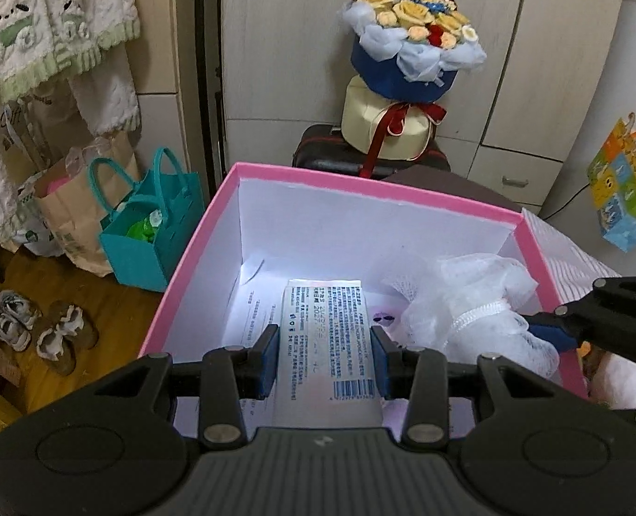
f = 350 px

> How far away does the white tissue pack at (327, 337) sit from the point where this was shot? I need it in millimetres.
140
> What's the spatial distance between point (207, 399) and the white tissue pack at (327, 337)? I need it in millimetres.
73
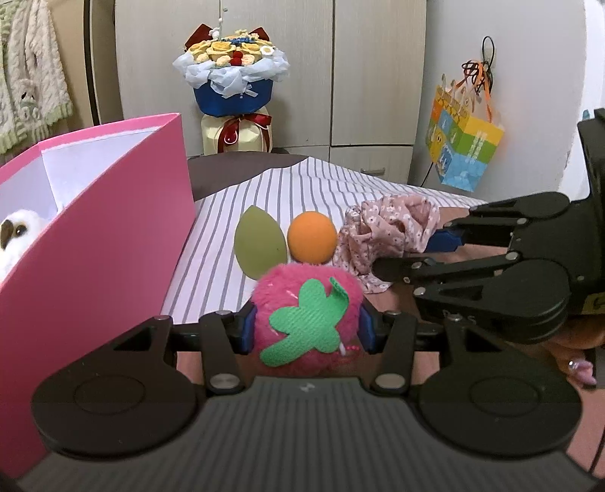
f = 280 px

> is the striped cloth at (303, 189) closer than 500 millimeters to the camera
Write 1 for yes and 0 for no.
1
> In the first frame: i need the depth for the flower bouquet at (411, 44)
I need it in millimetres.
457
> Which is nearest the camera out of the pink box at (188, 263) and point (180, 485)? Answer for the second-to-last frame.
point (180, 485)
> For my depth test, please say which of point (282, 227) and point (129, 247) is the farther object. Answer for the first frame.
point (129, 247)
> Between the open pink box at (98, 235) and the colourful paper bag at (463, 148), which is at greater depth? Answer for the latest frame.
colourful paper bag
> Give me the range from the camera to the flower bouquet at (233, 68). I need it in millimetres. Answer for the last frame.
517
